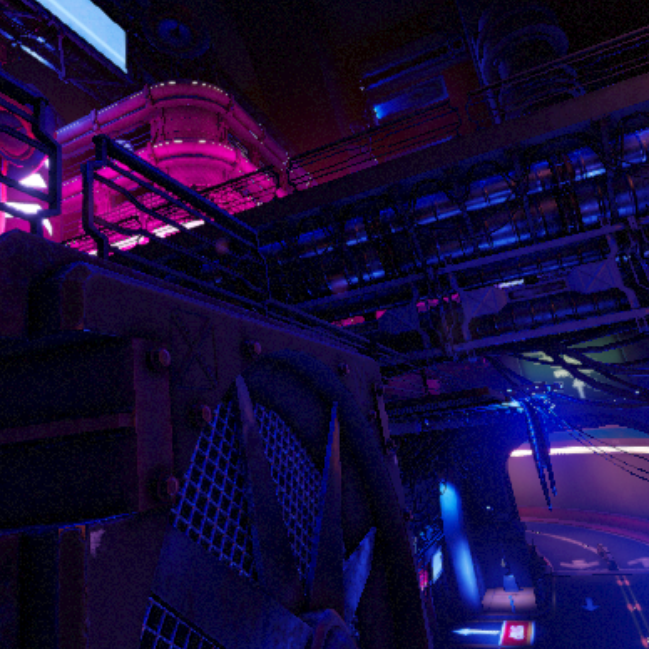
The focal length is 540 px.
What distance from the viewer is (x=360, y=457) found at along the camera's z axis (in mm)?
5041

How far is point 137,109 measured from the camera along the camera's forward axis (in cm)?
3496

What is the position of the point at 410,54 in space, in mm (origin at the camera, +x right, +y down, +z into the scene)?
(10841, -34714, 66199)

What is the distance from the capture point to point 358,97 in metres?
74.4

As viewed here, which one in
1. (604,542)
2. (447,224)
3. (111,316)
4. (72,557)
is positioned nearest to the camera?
(72,557)

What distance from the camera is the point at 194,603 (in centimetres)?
238

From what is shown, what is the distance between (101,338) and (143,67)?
146 ft

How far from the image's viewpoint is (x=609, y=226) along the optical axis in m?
14.1

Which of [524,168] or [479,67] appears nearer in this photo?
[524,168]

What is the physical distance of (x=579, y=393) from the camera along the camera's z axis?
45773 mm

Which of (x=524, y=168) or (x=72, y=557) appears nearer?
(x=72, y=557)

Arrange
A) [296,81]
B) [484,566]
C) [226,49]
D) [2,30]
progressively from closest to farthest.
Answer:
1. [2,30]
2. [484,566]
3. [296,81]
4. [226,49]

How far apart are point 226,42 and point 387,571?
7982cm

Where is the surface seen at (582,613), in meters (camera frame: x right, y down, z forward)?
(16.53, 18.43, 39.24)

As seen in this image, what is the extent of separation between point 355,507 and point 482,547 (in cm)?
4651

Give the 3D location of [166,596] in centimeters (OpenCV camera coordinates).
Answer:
(-63, 105, 218)

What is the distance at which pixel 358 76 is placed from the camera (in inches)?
2711

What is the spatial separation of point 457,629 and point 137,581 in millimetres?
42115

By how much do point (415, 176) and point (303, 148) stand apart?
182 feet

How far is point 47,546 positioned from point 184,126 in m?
36.9

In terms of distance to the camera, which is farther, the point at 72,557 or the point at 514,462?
the point at 514,462

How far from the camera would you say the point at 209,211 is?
5.30 m

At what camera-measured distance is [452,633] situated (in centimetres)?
3803
